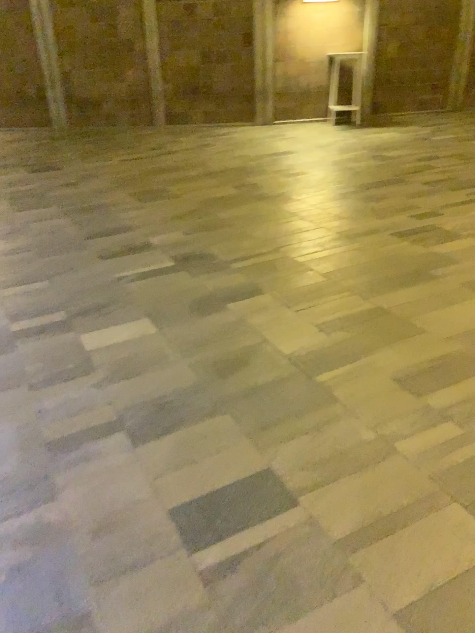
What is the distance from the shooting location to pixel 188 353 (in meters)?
2.67

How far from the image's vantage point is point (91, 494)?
72.1 inches

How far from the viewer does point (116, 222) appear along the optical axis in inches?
187

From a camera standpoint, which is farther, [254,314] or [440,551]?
[254,314]

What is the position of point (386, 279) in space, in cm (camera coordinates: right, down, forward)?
(96, -19, 339)

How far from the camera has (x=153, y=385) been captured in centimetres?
242

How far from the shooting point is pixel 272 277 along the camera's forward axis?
351cm

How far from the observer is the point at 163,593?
1481mm

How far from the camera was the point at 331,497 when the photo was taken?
1786 millimetres

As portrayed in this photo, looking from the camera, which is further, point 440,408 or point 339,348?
point 339,348

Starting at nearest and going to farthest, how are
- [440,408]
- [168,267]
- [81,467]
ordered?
1. [81,467]
2. [440,408]
3. [168,267]

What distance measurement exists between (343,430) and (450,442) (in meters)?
0.40

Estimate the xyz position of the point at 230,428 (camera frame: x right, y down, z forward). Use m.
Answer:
(-0.03, 0.48, 2.13)

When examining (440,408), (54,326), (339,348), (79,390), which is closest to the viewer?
(440,408)

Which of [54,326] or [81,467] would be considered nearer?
[81,467]

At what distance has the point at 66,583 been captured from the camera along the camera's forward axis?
1.52 m

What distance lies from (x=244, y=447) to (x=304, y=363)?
26.5 inches

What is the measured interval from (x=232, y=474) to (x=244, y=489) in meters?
0.08

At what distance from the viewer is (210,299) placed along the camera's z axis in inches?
127

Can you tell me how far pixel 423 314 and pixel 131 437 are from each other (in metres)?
1.76

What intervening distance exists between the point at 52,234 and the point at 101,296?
1.50m

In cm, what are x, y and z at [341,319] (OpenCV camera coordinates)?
(59, 5, 294)

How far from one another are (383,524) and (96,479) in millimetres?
1000
